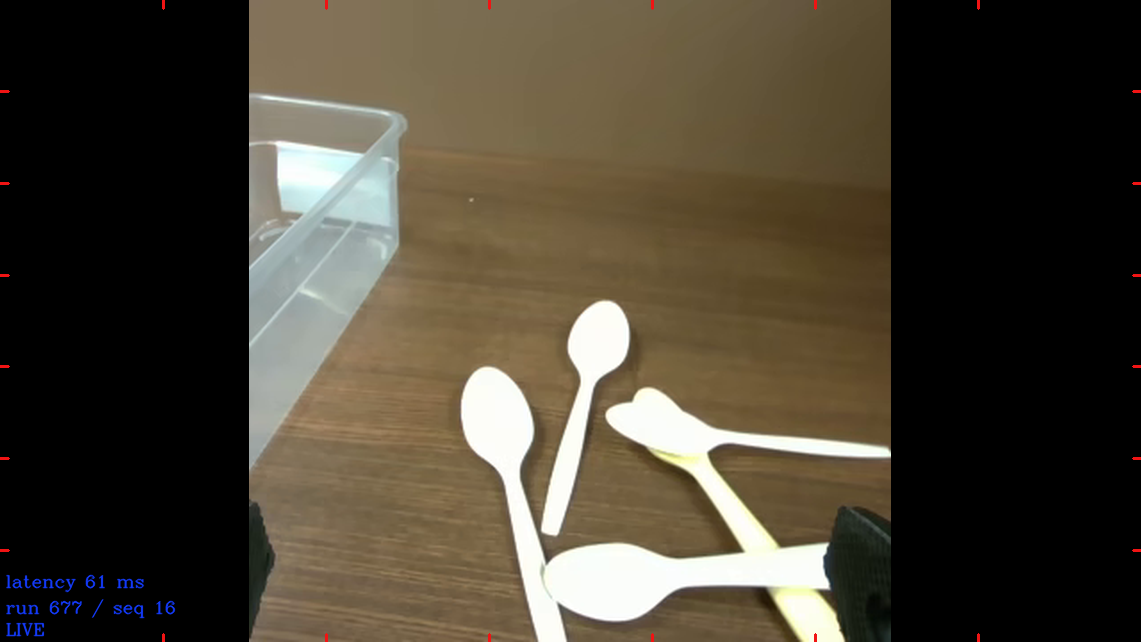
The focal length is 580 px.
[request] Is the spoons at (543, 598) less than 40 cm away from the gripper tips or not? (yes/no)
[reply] Yes
